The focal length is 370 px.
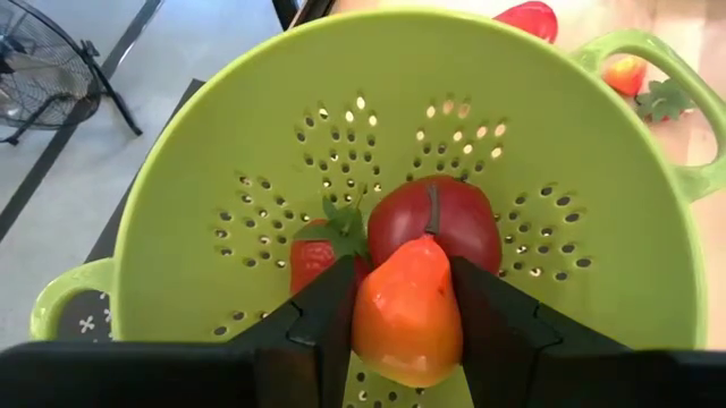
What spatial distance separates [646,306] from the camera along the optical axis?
0.338ft

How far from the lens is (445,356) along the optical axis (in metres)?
0.087

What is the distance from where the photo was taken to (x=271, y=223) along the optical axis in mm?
145

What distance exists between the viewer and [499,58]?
0.119 meters

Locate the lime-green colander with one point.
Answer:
(204, 170)

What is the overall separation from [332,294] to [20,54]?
1.598 metres

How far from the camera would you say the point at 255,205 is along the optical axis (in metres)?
0.139

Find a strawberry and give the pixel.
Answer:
(312, 255)

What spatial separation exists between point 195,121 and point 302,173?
0.046 metres

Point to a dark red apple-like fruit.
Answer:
(437, 221)

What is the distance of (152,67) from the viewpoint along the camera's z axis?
1.496 metres

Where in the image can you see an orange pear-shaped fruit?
(405,312)

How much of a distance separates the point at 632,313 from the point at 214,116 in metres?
0.140

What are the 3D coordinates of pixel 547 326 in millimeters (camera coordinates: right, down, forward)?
(32, 21, 64)

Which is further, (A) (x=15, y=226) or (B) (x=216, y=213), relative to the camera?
(A) (x=15, y=226)

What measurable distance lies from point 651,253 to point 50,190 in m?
1.743

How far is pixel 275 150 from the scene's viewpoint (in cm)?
13.7

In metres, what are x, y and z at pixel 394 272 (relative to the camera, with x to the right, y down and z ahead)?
(0.007, 0.016, 0.091)

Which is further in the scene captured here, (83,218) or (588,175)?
(83,218)

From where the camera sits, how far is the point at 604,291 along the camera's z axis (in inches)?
4.54

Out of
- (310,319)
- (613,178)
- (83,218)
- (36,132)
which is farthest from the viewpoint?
(36,132)
